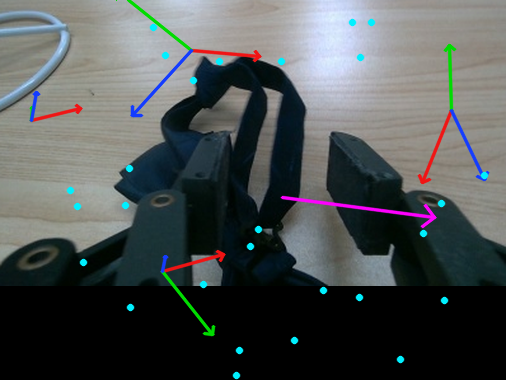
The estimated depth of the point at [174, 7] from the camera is 226 mm.
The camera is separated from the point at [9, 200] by 134 mm.
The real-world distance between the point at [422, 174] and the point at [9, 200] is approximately 192 mm.
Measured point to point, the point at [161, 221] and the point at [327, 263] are 69 mm apart.
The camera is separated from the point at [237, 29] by 200 mm.
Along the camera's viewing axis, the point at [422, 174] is 119 mm out.
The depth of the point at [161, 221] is 61 mm.
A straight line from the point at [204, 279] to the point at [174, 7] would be 208 mm long.
